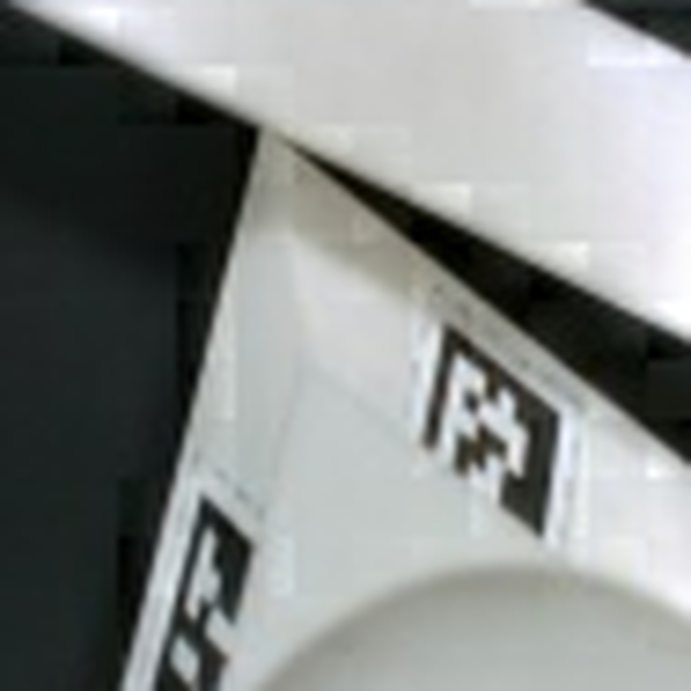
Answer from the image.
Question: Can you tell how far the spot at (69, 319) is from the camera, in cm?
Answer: approximately 19.1 centimeters

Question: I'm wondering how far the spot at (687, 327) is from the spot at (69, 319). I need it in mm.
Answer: approximately 97 millimeters

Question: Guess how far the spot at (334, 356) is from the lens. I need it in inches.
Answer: approximately 6.8 inches

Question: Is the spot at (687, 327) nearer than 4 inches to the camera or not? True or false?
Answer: false

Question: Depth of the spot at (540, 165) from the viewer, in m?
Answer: approximately 0.160 meters

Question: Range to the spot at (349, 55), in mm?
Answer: approximately 160 millimeters

